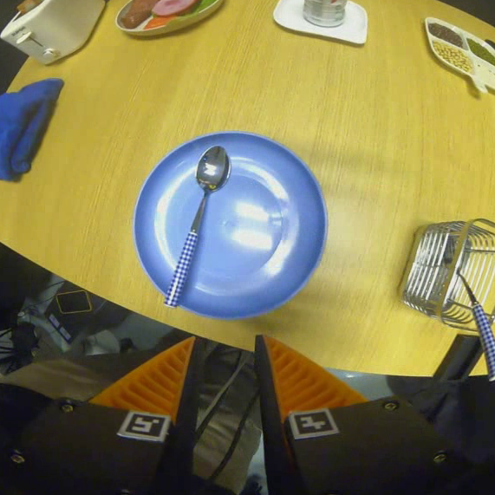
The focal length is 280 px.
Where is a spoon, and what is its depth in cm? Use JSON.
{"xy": [195, 224], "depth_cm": 30.2}
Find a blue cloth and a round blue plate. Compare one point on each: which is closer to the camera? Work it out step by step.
Blue cloth: at (10, 130), depth ≈ 32.6 cm
Round blue plate: at (260, 254), depth ≈ 29.5 cm
Depths: 29.5 < 32.6
Closer: round blue plate
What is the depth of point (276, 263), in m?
0.289
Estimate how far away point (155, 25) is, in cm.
32.9
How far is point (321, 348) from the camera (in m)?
0.277
